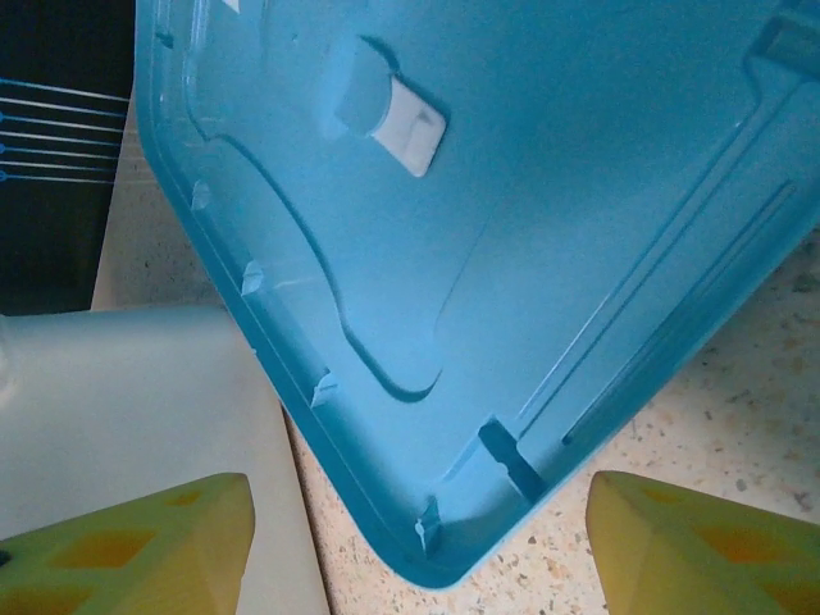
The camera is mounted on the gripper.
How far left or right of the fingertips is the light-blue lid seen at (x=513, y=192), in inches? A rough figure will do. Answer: right 1
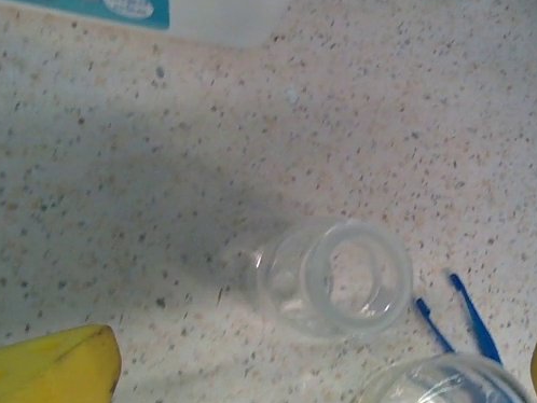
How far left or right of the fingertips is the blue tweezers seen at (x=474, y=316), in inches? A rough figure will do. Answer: right 3
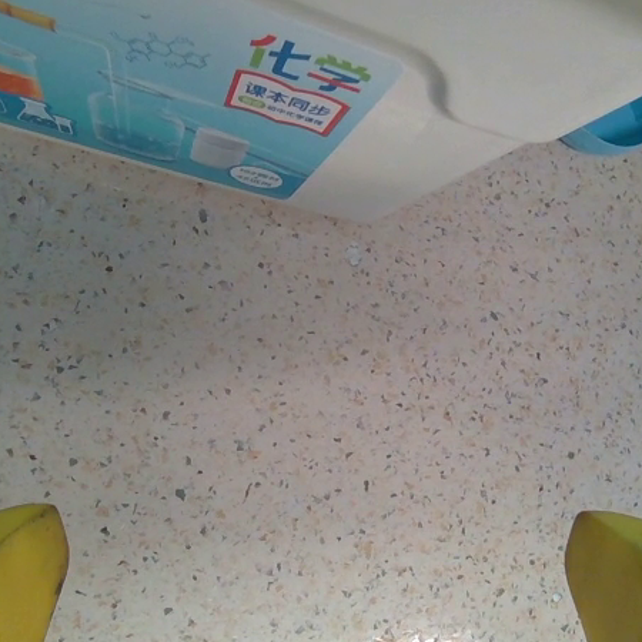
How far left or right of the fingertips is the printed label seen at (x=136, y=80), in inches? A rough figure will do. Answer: left 2
